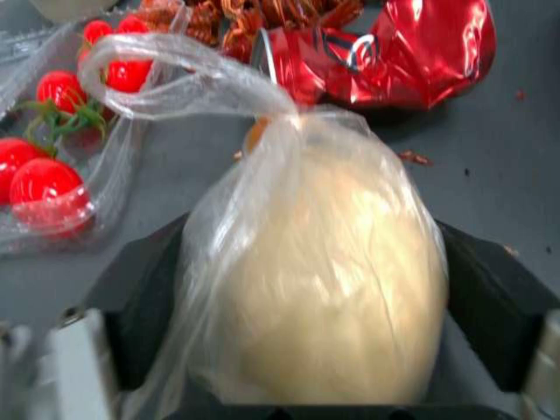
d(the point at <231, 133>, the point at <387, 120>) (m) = 0.101
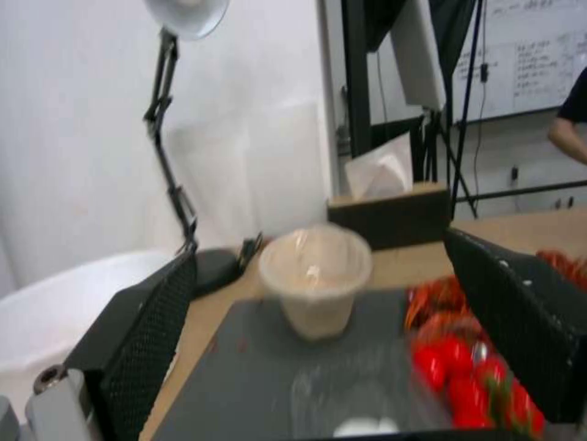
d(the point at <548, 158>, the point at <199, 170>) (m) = 2.876
